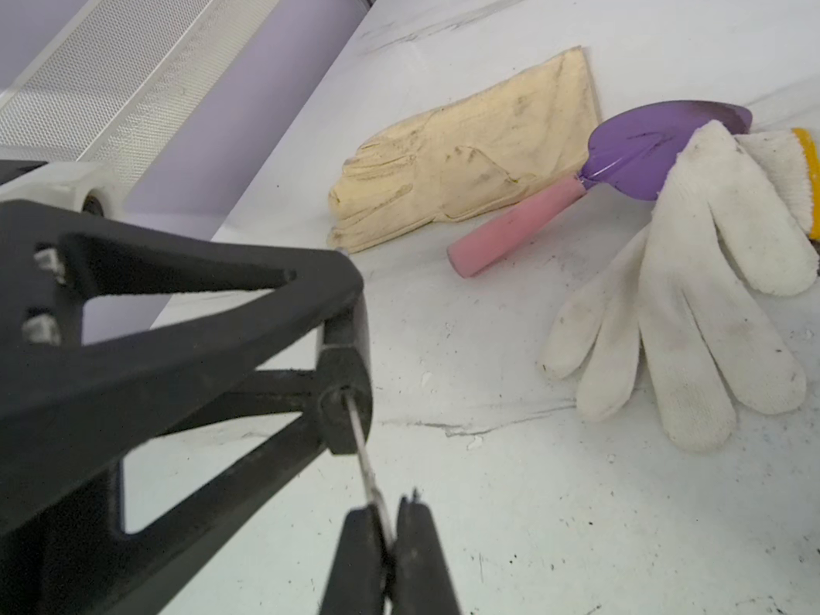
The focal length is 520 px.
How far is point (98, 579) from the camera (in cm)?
9.8
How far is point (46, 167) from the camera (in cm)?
17.4
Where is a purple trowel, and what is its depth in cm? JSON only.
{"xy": [636, 145], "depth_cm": 33.8}
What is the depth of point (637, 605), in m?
0.236
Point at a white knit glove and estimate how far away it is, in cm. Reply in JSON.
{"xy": [667, 293], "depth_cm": 28.5}
